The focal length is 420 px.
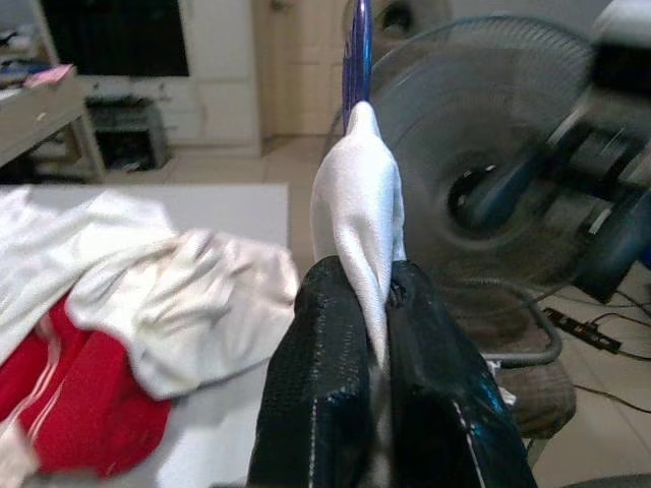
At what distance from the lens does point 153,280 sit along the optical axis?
349 millimetres

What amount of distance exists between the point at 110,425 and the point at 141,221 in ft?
0.62

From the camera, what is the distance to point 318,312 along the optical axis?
0.221 ft

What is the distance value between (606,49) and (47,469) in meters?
0.40

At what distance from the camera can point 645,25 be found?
0.17 m

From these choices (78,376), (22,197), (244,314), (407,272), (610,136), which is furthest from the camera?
(22,197)

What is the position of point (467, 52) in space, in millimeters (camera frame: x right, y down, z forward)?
(183, -261, 526)

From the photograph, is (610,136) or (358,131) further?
(610,136)

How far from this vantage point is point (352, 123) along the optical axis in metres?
0.10

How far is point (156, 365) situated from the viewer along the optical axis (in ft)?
1.01

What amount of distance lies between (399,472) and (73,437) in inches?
11.38

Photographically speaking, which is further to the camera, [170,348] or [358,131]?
[170,348]

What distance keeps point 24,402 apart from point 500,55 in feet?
2.05

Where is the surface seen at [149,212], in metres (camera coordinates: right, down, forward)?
(-0.180, -0.038, 0.408)

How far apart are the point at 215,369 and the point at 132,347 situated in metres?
0.07

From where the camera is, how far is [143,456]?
0.29 metres

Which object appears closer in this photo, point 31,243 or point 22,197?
point 31,243

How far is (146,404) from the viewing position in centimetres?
31.0

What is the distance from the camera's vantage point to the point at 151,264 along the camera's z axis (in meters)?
0.36

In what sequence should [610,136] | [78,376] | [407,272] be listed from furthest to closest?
[78,376]
[610,136]
[407,272]

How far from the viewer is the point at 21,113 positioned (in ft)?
3.38

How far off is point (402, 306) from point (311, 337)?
17 mm

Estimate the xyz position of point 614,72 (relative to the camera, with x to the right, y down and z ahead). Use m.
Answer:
(0.130, -0.081, 0.181)
